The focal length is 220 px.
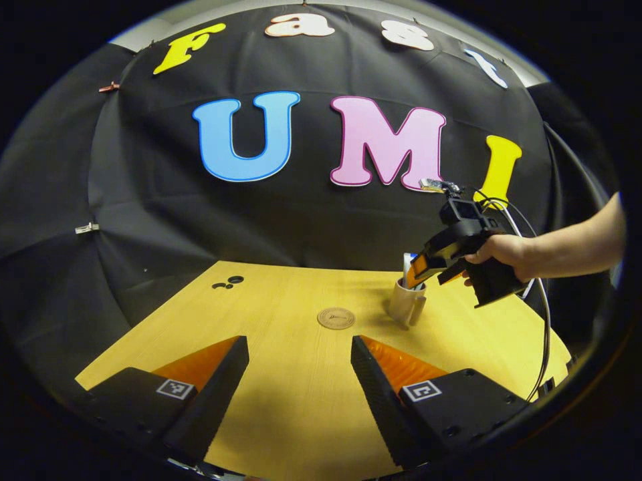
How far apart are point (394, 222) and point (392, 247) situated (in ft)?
0.322

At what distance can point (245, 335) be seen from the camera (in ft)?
1.299

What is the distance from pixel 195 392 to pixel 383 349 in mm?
119

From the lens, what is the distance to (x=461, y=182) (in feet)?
1.917

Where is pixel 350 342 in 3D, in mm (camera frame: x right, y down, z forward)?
(67, 241, 399)

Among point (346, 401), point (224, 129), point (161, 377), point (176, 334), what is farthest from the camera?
point (224, 129)

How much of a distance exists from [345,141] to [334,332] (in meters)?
0.564

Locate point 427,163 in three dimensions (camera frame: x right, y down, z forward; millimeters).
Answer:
(337, -272, 569)

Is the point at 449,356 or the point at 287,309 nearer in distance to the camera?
the point at 449,356

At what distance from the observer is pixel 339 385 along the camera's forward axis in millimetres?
283

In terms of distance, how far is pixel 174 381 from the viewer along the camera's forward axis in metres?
0.062

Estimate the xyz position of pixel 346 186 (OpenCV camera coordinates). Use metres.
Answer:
(0.078, -0.182, 0.610)

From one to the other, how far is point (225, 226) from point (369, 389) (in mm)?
695

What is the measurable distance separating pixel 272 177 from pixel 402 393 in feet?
2.053

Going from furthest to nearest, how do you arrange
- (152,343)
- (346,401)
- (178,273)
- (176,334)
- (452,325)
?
1. (178,273)
2. (452,325)
3. (176,334)
4. (152,343)
5. (346,401)

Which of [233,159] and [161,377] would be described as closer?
[161,377]

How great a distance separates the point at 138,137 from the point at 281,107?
0.533 m

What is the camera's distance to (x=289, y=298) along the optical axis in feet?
1.838

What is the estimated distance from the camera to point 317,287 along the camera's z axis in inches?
24.81

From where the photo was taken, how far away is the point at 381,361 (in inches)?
4.31

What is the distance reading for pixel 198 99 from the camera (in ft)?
1.482

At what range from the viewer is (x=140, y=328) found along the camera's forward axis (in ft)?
1.061

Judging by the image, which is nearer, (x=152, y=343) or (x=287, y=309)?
(x=152, y=343)
